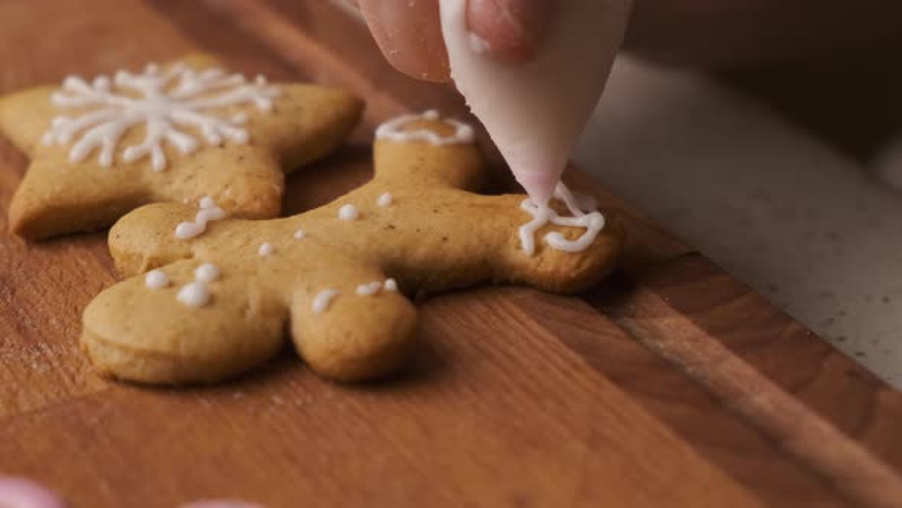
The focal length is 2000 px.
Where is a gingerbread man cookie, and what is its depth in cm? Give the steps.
Position in the image: (329, 270)
Opposite edges: (86, 325), (600, 214)
Size in the image = sqrt((600 - 86)**2 + (325 - 214)**2) = 526 px
Actual size ~ 9.0 cm
Distance from the camera = focal length * actual size / size in the image = 2000 * 9.0 / 526 = 34.2 cm
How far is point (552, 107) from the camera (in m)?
0.33
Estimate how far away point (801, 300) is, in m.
0.37
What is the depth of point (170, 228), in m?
0.35
